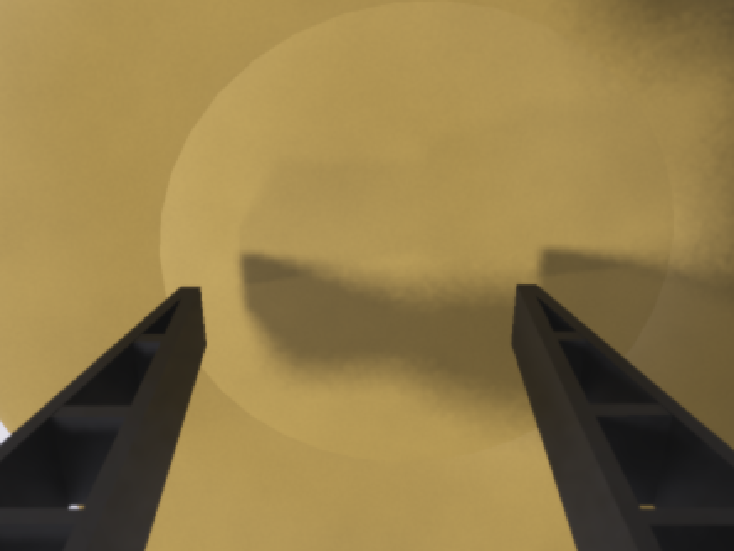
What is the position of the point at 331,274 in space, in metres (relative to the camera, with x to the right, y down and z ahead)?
(-0.008, 0.000, 0.168)

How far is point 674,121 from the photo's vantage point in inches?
6.04

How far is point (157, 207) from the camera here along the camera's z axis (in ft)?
0.518

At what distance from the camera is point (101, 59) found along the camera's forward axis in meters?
0.136

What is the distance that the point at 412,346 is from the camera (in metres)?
0.178

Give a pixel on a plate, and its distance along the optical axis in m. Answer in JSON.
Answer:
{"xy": [424, 152], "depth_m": 0.155}

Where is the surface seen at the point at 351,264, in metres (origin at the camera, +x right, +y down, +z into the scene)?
(-0.003, -0.003, 0.167)

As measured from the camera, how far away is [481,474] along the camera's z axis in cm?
19.5

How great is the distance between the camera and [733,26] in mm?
139

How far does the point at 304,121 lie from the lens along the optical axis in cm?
15.1

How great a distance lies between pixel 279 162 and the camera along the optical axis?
0.155m
